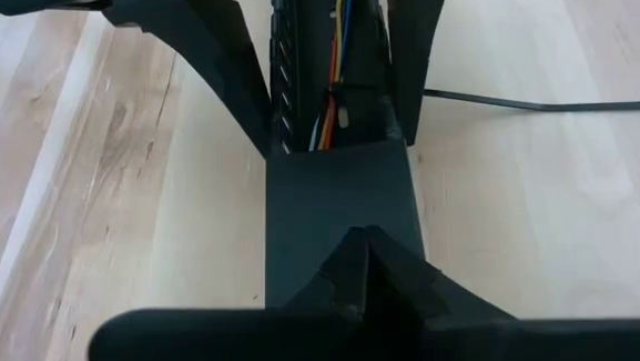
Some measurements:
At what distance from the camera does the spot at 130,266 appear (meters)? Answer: 0.18 meters
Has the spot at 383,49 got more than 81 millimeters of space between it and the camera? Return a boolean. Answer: true
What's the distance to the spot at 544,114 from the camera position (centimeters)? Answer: 16 centimeters
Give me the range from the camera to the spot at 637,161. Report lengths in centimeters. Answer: 14 centimeters
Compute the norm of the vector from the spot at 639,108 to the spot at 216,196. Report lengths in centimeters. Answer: 20 centimeters
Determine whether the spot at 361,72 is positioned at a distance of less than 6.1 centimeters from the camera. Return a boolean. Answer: false
